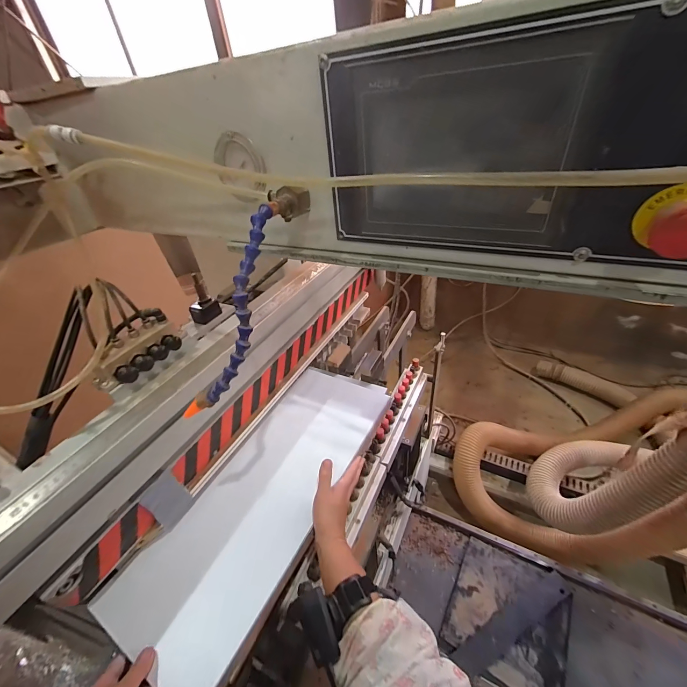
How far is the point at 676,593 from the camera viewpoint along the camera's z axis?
109.9cm

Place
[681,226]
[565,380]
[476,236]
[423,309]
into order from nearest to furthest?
[681,226]
[476,236]
[565,380]
[423,309]

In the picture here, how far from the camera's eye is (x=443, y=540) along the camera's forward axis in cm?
109.0

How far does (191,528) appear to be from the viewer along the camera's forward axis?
521 millimetres

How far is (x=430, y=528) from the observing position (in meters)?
1.125

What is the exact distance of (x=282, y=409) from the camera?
677mm

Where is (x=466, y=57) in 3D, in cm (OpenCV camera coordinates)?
(9.5, -22.1, 24.6)

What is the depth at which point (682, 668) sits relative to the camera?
0.819m

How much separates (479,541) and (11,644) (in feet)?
4.090

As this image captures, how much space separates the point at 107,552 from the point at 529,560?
114.3 cm

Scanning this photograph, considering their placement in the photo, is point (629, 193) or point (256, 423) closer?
point (629, 193)

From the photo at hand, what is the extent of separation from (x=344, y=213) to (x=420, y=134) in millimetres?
111

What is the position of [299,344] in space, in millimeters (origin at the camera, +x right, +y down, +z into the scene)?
(-101, 3, 723)

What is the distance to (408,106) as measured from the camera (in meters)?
0.278

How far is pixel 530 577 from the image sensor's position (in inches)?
37.94

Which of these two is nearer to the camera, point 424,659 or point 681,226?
point 681,226

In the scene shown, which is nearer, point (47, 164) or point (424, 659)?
point (424, 659)

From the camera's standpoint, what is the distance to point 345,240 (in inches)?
15.32

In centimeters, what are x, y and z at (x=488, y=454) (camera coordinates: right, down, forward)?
(62.9, 48.2, 138.3)

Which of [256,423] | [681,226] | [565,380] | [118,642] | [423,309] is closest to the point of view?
[681,226]

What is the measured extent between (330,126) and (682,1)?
251mm

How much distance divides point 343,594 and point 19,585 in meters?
0.356

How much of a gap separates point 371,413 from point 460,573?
0.752 metres
